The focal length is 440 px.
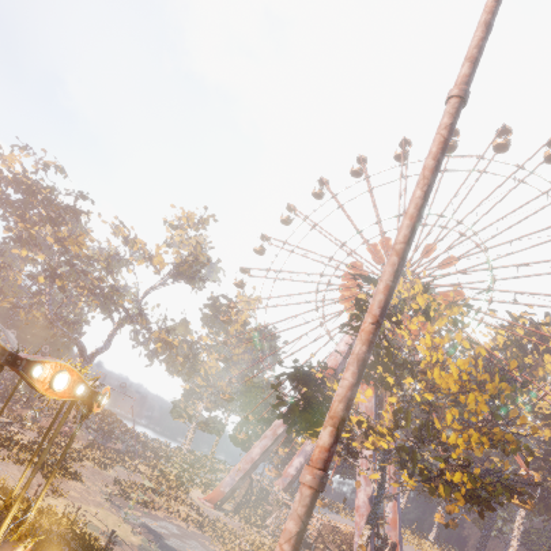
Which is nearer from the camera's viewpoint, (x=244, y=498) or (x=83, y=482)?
(x=83, y=482)

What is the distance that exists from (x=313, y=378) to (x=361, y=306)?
5300 millimetres

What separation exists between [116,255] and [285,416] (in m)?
41.0

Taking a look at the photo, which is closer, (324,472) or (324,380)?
(324,472)

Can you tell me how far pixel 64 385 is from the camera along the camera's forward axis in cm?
751

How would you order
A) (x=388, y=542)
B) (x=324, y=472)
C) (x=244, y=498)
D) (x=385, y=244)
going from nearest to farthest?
(x=324, y=472) < (x=388, y=542) < (x=244, y=498) < (x=385, y=244)

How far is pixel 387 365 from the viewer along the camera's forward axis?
20.5m

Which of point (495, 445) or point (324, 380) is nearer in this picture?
point (495, 445)

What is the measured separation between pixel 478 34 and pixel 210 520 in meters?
34.3

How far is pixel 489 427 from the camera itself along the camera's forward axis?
22.6 metres

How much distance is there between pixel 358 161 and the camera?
61477mm

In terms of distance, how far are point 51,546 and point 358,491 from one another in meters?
26.6

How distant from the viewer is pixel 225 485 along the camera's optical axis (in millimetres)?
37641

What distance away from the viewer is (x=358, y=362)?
356 centimetres

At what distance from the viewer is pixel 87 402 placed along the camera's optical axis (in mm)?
8428

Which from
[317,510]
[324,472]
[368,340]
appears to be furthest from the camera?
[317,510]

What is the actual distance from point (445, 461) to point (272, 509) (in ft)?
72.8

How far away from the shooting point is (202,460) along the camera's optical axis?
72609 millimetres

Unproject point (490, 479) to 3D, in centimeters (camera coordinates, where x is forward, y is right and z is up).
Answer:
(2135, 1066, -1027)

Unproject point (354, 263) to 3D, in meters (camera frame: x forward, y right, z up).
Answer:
(50.47, 8.74, 0.99)

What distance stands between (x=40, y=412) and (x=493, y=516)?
60.0 meters

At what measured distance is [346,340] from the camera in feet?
139

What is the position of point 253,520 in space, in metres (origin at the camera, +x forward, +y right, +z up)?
(34.23, -1.83, -20.69)
